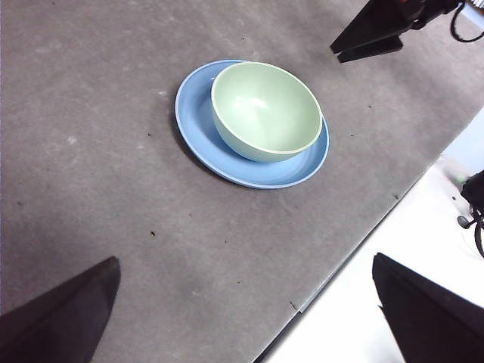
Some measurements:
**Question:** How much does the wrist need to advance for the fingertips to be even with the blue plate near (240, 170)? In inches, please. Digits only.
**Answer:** 11.1

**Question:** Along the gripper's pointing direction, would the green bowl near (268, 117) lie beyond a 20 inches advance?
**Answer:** No

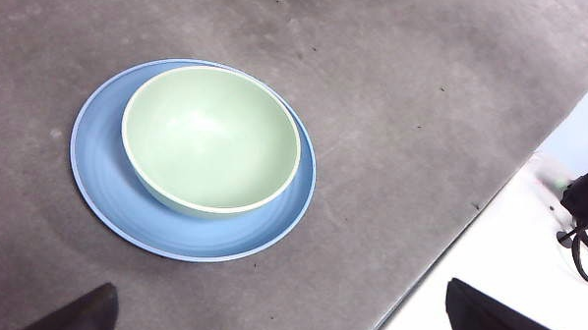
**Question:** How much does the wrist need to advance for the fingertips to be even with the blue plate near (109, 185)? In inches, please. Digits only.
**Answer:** 9.1

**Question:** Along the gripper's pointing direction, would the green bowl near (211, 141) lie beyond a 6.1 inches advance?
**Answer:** Yes

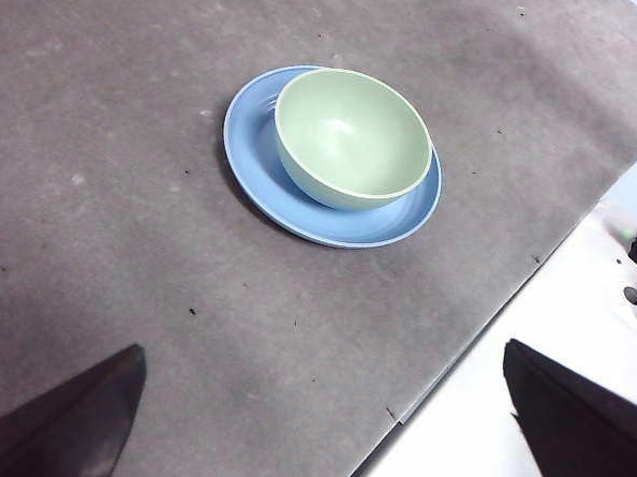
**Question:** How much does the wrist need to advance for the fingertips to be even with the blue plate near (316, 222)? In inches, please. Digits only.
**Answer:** 11.1

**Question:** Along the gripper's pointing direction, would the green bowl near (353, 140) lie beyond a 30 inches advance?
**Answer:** No

